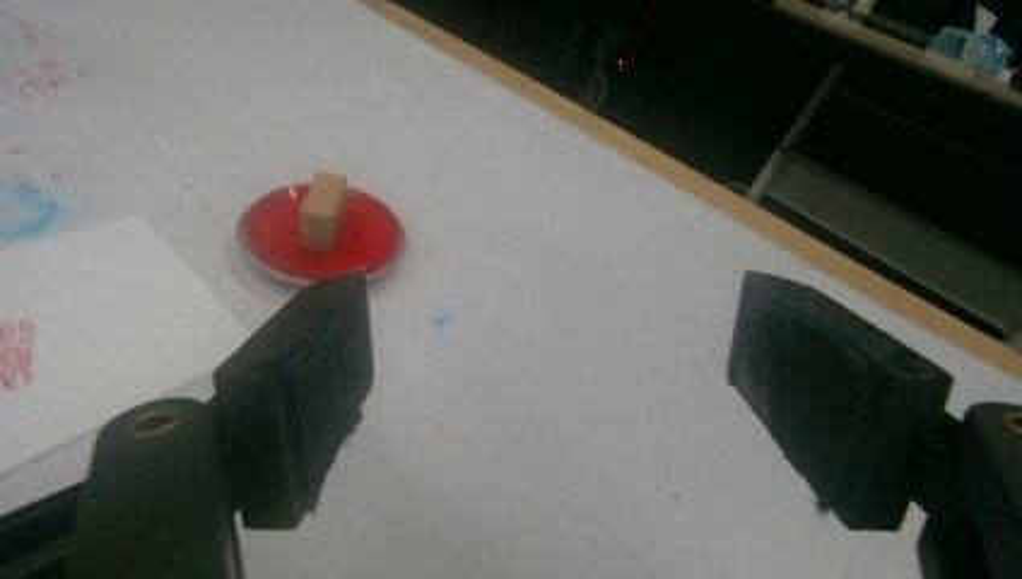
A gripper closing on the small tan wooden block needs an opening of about 0.016 metres.
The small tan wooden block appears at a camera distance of 0.233 metres.
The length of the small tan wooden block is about 0.037 metres.
